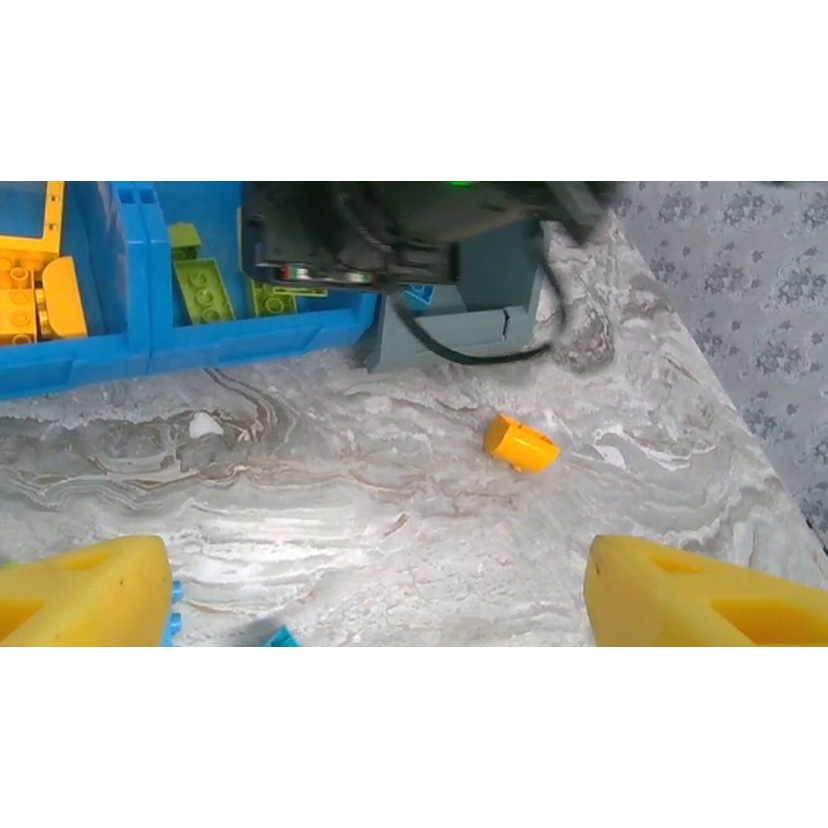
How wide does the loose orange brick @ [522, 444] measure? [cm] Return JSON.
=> {"estimate_cm": 4}
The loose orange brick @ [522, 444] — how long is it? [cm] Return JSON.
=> {"estimate_cm": 6}
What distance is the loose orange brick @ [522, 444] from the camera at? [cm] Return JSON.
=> {"estimate_cm": 44}
